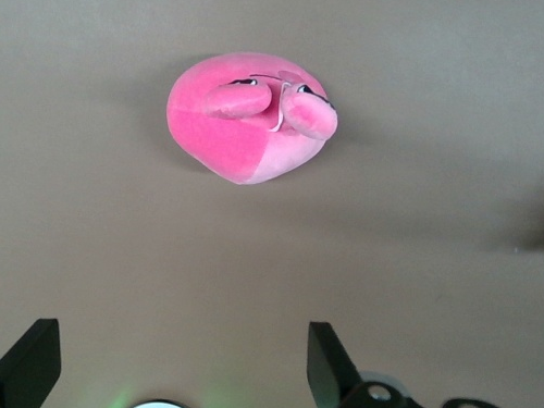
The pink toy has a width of 0.163 meters.
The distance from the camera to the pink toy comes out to 0.368 meters.
